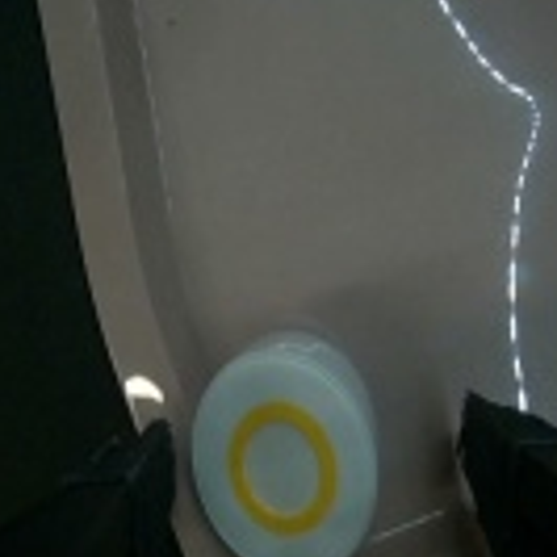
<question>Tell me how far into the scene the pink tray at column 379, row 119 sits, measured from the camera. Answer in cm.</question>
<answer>about 18.2 cm</answer>
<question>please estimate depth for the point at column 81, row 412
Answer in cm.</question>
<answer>about 17.9 cm</answer>
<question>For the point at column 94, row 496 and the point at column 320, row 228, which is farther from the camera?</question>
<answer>the point at column 320, row 228</answer>
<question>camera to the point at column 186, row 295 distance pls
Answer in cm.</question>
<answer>about 17.7 cm</answer>
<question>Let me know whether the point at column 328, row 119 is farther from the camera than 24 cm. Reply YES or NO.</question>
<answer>NO</answer>
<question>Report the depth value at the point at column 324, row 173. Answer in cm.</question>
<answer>about 18.1 cm</answer>
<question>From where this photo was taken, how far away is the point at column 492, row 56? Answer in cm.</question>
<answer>about 18.3 cm</answer>
